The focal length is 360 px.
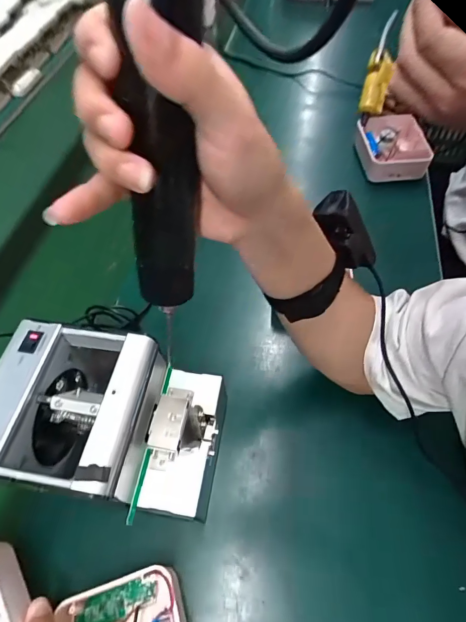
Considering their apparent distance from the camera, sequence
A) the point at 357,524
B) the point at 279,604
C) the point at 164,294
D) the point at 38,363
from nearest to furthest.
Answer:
the point at 164,294 < the point at 38,363 < the point at 279,604 < the point at 357,524

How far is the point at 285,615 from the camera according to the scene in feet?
1.073

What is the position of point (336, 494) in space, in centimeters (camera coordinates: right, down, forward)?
(11.1, 19.7, 39.2)

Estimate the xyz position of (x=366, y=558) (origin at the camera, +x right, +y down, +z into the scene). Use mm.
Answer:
(133, 247, 363)

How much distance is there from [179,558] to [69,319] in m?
0.354

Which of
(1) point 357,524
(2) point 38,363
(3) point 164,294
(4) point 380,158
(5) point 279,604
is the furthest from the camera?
(4) point 380,158

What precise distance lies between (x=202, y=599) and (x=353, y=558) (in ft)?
0.503

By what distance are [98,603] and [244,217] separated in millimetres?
345

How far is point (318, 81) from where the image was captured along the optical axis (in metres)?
0.812

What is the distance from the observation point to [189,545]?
353 mm

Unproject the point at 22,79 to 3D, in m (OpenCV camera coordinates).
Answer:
(-0.466, -0.513, 0.806)

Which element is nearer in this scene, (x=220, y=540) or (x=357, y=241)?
(x=357, y=241)

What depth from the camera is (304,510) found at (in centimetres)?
38.4

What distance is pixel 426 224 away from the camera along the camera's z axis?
61.7cm

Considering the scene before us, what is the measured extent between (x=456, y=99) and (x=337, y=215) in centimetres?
14.7

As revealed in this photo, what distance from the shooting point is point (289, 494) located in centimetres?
38.9

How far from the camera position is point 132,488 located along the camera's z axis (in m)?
0.302

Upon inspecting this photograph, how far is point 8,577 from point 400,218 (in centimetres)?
68.6

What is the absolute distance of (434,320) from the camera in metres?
0.311

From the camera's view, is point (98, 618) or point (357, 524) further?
point (357, 524)

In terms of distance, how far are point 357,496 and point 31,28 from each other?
122.3cm

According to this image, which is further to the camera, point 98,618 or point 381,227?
point 381,227

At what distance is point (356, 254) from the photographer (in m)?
0.314
